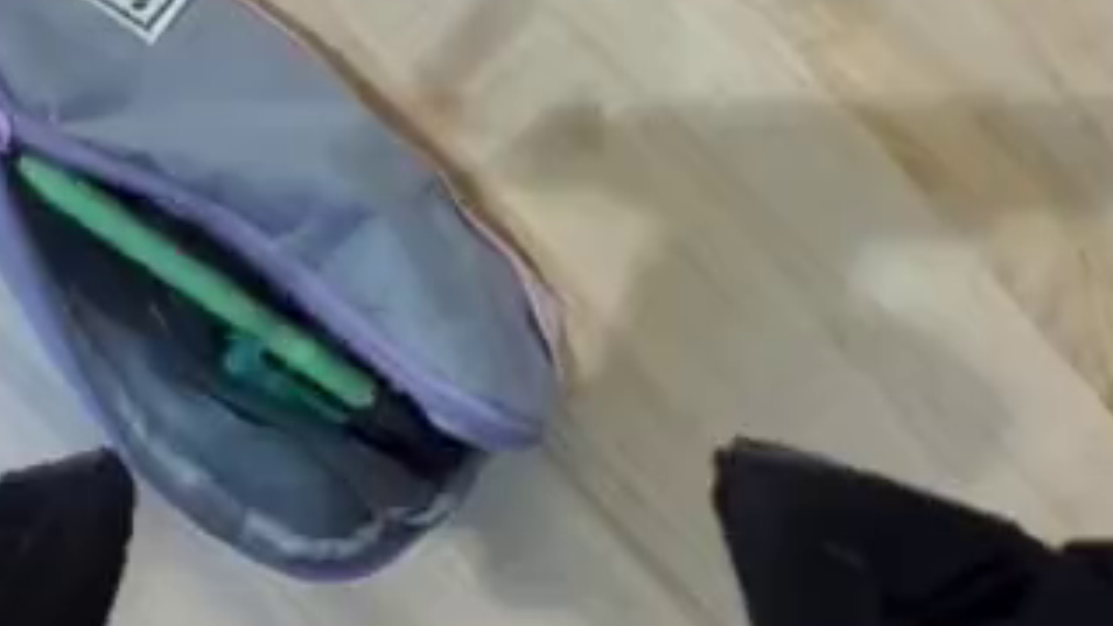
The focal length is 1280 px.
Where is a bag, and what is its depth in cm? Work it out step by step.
Pixel: (99, 64)
Edges: (61, 364), (316, 57)
Size in pixels = sqrt((316 - 61)^2 + (364 - 57)^2) = 399 px
True size: about 10.6 cm
Depth = focal length * true size / size in pixels = 1280 * 10.6 / 399 = 34.0 cm
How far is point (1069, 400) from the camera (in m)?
0.380
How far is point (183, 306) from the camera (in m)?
0.358
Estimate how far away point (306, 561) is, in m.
0.327
